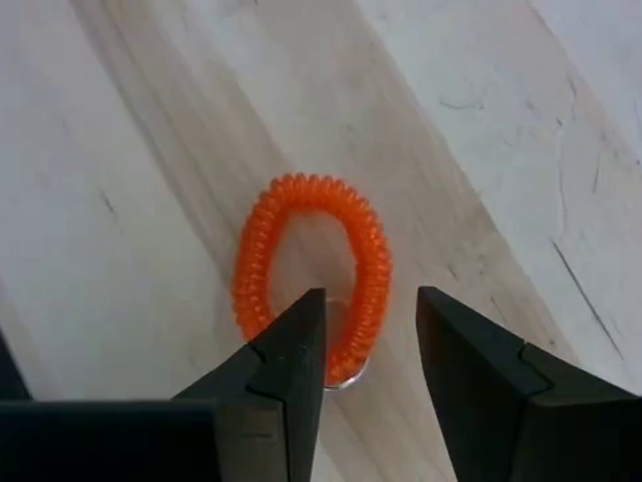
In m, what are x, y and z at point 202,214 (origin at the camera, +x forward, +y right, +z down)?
(0.128, -0.034, -0.008)

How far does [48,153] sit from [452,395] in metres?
0.131

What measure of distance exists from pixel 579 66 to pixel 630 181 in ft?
0.121

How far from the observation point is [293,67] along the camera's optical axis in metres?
0.131

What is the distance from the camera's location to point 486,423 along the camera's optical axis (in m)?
0.067

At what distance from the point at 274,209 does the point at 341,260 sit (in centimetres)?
2.3

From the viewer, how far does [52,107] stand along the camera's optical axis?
5.30 inches

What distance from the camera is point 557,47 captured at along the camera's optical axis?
12.6cm

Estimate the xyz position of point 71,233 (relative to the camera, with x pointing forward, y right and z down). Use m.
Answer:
(0.130, -0.073, -0.002)

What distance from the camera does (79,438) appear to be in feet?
0.119

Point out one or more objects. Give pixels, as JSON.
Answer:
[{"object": "red coil ring", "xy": [312, 273]}]

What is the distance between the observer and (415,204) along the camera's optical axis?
12.4 cm

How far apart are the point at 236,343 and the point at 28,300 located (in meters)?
0.062

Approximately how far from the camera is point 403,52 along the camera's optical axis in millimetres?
129

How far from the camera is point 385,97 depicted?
5.02 inches
